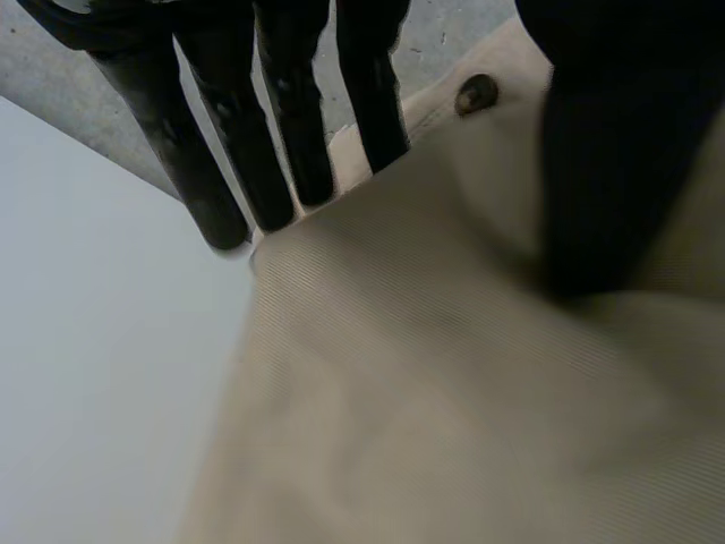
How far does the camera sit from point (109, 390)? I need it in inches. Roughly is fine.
Roughly 17in.

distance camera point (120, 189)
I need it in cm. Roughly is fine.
Looks like 51cm.

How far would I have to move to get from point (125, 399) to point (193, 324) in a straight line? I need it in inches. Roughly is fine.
Close to 4in.

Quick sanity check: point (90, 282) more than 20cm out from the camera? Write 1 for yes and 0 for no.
1

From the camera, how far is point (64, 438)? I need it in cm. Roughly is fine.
I'd say 41cm.

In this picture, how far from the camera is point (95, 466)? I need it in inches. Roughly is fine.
About 17in from the camera.

